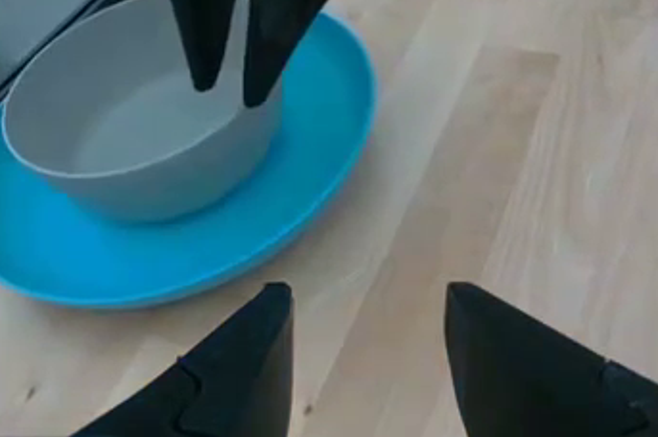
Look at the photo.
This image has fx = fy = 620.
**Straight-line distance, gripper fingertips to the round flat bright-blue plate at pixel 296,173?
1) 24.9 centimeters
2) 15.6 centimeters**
1) 24.9 centimeters

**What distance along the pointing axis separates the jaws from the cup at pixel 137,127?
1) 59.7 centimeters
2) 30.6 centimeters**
2) 30.6 centimeters

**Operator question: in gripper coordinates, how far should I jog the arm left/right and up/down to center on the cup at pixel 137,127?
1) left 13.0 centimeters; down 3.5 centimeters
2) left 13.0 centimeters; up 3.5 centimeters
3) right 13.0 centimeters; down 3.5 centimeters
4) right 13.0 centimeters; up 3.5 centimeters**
1) left 13.0 centimeters; down 3.5 centimeters

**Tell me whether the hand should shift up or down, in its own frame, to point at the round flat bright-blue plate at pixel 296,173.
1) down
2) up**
1) down

